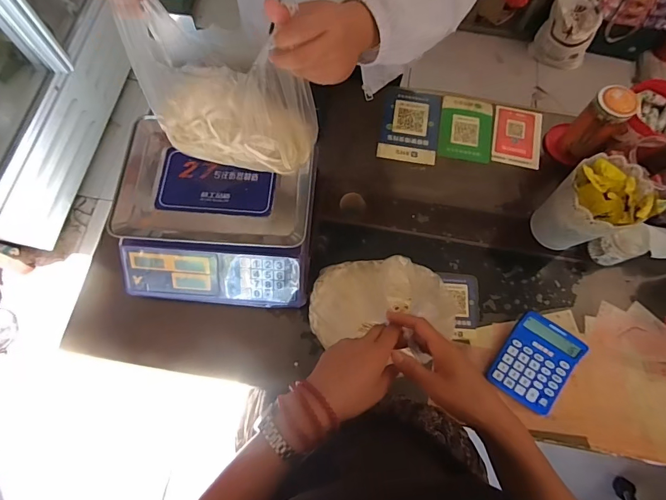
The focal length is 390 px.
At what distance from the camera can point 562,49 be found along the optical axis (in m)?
1.741

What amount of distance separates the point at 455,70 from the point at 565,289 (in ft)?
4.926

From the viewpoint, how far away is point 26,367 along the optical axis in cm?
147.1

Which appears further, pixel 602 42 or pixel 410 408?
pixel 602 42

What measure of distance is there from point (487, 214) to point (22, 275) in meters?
1.641

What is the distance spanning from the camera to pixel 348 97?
85.3 centimetres

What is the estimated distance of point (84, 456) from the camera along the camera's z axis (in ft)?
4.883

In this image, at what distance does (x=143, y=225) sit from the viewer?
67.2 centimetres

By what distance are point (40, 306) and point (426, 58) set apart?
78.20 inches

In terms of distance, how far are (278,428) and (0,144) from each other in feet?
4.544

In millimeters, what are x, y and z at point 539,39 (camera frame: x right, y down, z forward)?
(966, -987, 1831)

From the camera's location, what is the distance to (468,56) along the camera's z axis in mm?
1899

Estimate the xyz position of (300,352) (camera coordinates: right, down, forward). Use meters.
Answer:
(-0.059, 0.189, 0.721)

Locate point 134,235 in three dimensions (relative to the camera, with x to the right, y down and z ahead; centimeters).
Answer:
(-33.9, -2.5, 66.5)

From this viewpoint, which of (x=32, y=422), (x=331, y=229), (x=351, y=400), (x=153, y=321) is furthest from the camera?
(x=32, y=422)

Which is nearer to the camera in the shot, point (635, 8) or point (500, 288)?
point (500, 288)

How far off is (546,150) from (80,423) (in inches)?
72.28

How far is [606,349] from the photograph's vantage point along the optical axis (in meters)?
0.723

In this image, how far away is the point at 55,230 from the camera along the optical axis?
4.860 ft

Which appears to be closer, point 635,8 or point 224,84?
point 224,84

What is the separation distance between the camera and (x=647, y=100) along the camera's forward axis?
30.06 inches

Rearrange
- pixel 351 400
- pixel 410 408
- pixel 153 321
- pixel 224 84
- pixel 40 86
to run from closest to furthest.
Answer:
pixel 351 400, pixel 224 84, pixel 410 408, pixel 153 321, pixel 40 86

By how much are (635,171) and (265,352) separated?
27.77 inches
